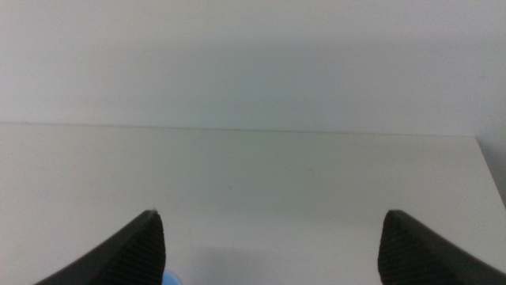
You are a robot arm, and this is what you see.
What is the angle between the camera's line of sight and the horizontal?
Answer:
About 40 deg.
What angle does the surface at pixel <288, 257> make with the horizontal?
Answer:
About 0 deg.
